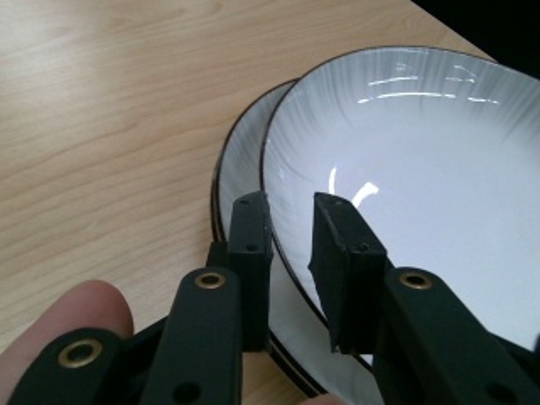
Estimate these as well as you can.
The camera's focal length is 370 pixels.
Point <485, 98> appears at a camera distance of 7.9 inches.
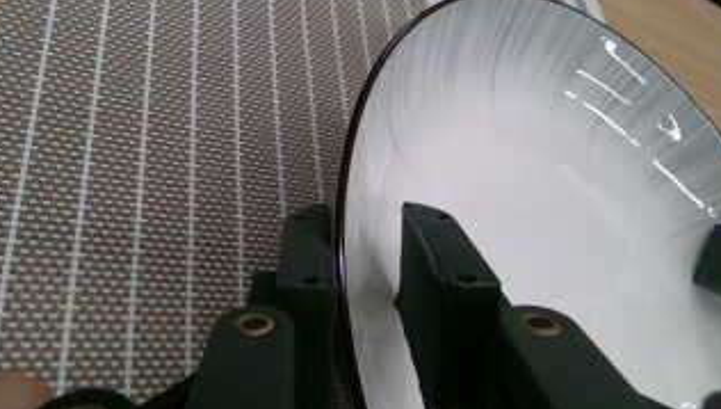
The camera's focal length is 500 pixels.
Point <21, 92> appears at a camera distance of 4.4 inches.
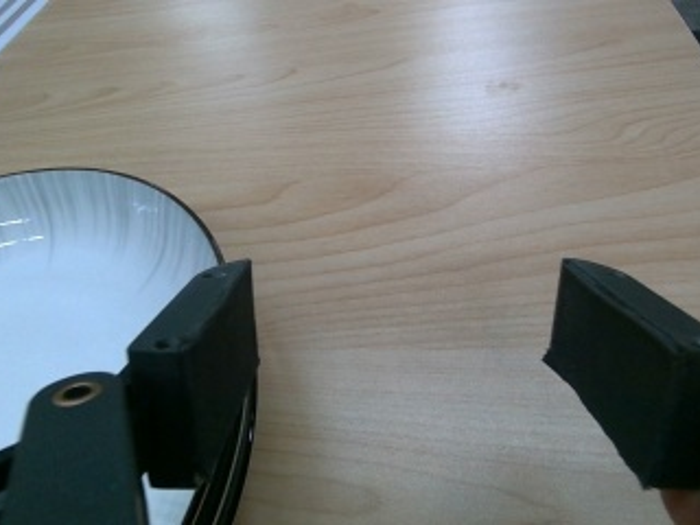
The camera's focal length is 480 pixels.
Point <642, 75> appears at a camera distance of 8.9 inches.
